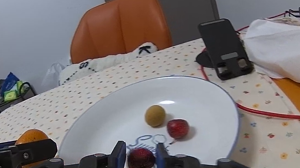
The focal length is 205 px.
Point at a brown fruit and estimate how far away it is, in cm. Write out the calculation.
Location: (155, 116)
Endpoints: (152, 127), (157, 105)
Apparent span = √((157 − 152)² + (127 − 105)²) = 23 px
Physical span ≈ 2.9 cm
Depth = focal length × physical span / apparent span = 205 × 2.9 / 23 = 25.8 cm
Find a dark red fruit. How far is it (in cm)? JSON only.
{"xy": [140, 160], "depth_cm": 12.5}
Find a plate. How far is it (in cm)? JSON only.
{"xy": [203, 92], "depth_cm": 24.7}
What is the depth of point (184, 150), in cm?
21.3
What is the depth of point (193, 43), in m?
0.475
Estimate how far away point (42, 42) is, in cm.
167.2
